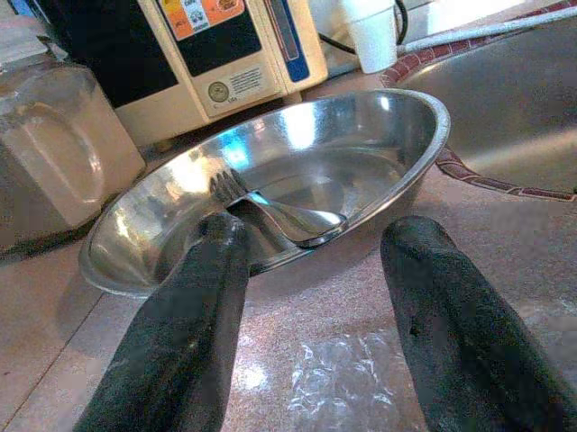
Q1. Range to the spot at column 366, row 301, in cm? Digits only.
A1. 12.6

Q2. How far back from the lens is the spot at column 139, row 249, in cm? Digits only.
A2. 20.4

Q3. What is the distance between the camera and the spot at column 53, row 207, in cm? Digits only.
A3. 25.1

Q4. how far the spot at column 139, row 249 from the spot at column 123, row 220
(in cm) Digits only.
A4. 1.8

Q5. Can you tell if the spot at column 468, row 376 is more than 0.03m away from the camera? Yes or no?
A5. yes

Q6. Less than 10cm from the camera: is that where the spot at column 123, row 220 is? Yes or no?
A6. no

